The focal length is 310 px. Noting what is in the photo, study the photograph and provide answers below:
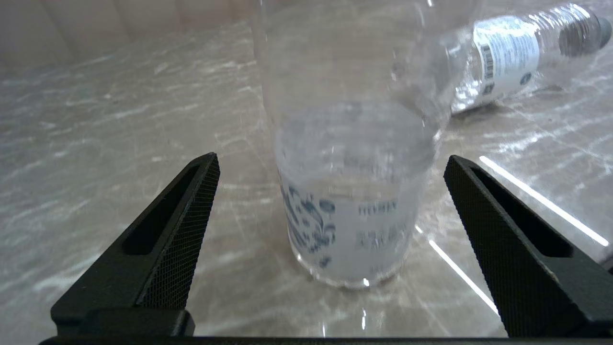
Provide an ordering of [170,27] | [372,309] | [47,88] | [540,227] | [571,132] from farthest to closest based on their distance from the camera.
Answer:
[170,27] > [47,88] > [571,132] > [372,309] > [540,227]

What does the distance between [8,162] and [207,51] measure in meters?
0.230

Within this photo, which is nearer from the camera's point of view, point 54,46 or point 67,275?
point 67,275

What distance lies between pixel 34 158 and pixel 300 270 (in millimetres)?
235

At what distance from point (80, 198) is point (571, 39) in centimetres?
39.2

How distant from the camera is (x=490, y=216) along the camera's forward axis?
0.301ft

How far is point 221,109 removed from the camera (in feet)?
0.931

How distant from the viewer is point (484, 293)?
0.501ft

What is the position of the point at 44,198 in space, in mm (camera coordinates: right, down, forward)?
(-181, 15, 210)

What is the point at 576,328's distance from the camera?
0.203 feet

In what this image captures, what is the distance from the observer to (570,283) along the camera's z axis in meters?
0.067

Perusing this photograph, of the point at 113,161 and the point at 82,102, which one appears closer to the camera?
the point at 113,161

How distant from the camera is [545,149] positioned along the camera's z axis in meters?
0.227

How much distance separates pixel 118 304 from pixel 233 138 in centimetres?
19.9

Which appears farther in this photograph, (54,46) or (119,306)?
(54,46)

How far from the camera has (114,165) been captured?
232 millimetres

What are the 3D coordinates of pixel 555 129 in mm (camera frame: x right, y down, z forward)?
(196, -37, 243)

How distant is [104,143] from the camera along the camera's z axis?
0.254 meters

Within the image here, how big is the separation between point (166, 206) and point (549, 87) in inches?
13.54

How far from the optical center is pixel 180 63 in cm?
36.1

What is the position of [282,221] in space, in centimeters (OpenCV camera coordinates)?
(-1.5, 2.8, 19.0)

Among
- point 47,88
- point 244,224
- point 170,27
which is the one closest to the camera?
point 244,224

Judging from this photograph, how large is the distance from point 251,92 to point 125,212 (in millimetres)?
163
